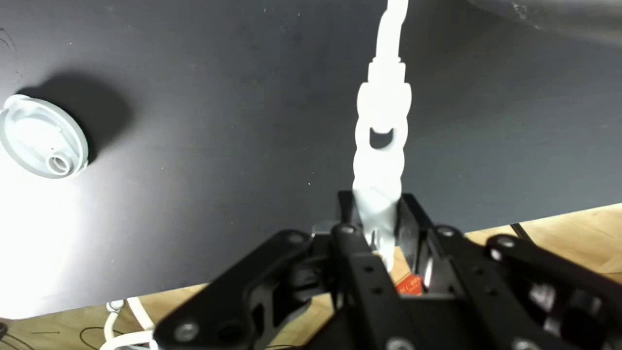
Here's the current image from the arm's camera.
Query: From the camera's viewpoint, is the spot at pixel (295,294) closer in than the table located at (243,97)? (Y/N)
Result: Y.
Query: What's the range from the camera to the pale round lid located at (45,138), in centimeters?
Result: 36.8 cm.
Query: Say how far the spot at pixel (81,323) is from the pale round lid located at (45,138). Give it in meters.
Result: 1.739 m.
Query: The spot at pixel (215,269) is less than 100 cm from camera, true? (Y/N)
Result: Y.
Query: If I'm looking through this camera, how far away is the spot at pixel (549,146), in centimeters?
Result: 39.3 cm.
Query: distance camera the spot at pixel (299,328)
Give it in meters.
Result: 1.756 m.
